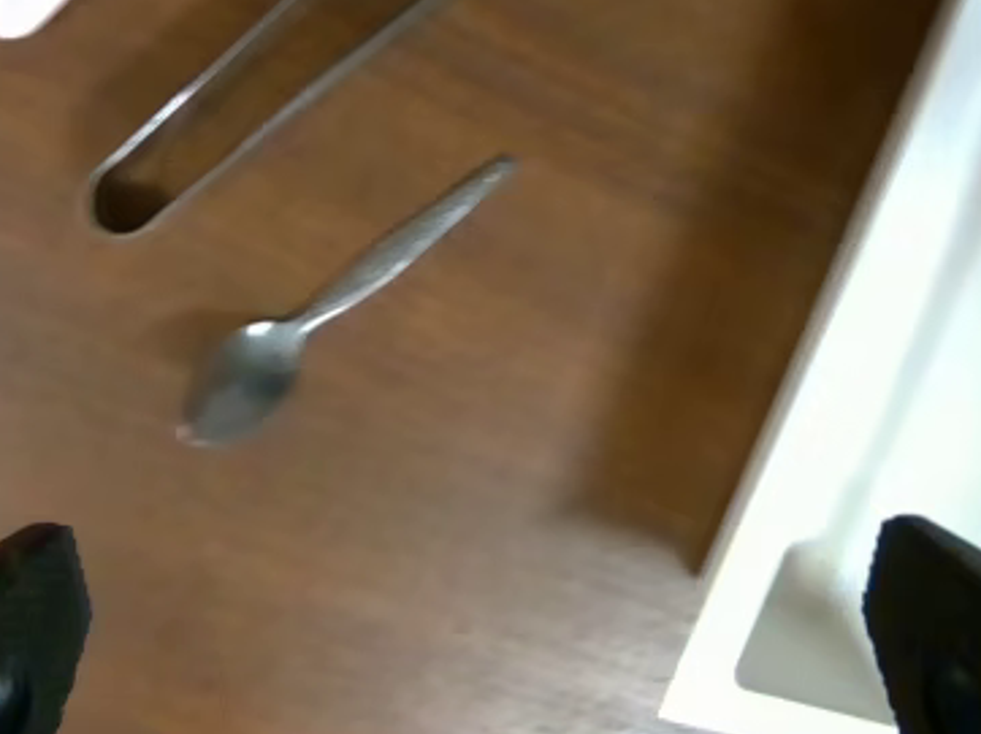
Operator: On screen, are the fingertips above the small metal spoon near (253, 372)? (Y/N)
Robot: N
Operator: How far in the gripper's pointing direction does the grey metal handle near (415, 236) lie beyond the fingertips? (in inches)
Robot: 7.5 in
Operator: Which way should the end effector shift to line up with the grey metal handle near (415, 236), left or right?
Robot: left
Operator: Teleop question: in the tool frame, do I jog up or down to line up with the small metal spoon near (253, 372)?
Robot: down
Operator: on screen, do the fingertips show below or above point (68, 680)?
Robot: above
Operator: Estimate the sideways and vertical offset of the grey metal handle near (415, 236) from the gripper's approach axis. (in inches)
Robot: left 0.8 in / down 1.9 in
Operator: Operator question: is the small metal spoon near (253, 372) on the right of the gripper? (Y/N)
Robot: N
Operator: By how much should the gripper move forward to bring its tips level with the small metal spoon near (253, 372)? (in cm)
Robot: 16.7 cm
